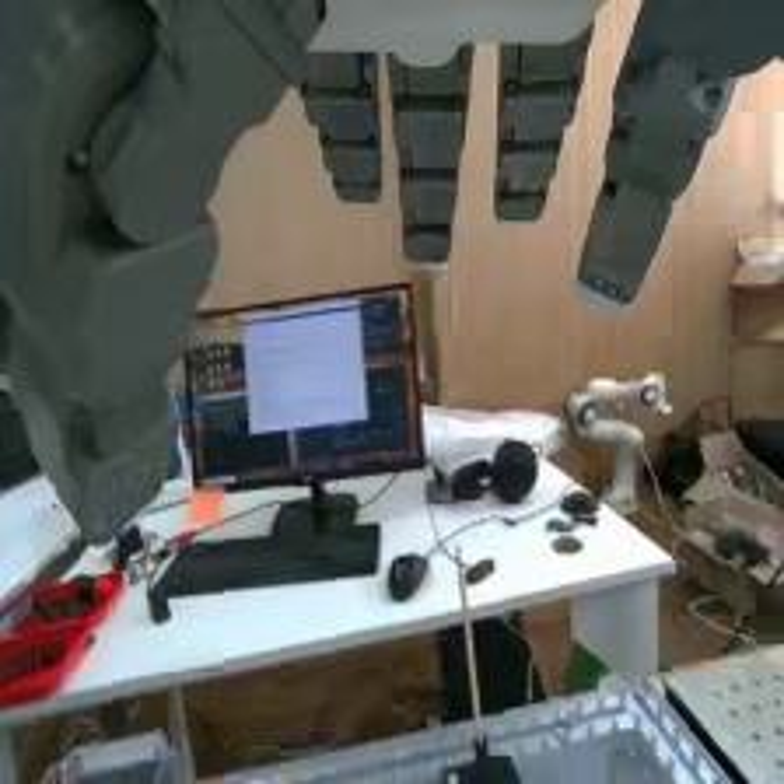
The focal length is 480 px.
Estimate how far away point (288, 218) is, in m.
2.627
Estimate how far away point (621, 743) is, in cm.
45.4
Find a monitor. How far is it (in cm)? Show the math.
Pixel: (306, 390)
Edges: (189, 429), (419, 409)
Size in the image = sqrt((419 - 189)**2 + (429 - 409)**2) = 231 px
Real size ~ 54.1 cm
Distance = focal length * real size / size in the image = 480 * 54.1 / 231 = 112.4 cm
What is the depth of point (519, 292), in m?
2.691
